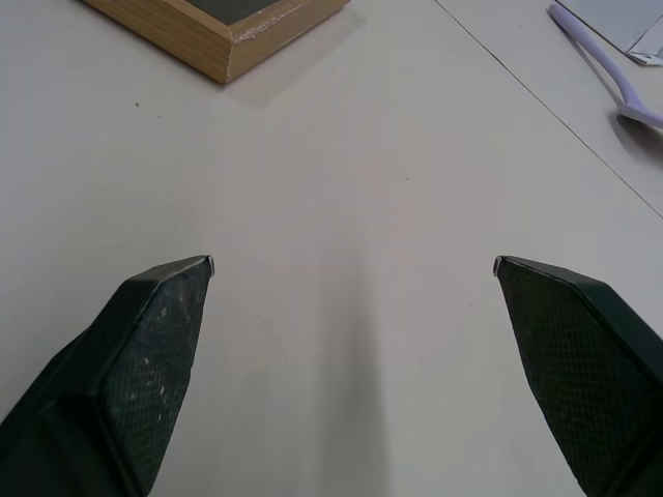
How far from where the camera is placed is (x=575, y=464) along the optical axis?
0.227ft

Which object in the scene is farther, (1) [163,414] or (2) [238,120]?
(2) [238,120]

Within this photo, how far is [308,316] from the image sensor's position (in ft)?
0.45

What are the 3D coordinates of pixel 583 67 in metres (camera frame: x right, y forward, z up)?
(0.224, 0.350, 0.157)

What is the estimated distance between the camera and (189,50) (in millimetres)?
169

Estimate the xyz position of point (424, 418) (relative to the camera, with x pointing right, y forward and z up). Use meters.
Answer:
(0.032, 0.131, -0.055)

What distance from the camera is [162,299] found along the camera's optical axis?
0.07 meters

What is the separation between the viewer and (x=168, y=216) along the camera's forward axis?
0.14 meters

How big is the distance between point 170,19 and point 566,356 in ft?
0.58

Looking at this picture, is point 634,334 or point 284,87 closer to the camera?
point 634,334

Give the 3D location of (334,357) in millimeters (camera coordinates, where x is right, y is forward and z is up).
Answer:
(3, 133, -36)

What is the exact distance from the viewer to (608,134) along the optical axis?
0.29 metres

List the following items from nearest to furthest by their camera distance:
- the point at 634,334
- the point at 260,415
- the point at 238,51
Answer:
the point at 634,334
the point at 260,415
the point at 238,51

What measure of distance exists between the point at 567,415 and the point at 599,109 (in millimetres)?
326

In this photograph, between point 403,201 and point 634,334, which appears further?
point 403,201

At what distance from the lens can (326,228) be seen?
16.0cm

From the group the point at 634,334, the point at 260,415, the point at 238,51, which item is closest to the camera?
the point at 634,334

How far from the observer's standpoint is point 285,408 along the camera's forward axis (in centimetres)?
11.8

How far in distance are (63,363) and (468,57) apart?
0.31m

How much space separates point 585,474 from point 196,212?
125 millimetres

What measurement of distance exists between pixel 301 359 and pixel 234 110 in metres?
0.11

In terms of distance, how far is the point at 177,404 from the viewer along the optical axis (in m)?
0.08
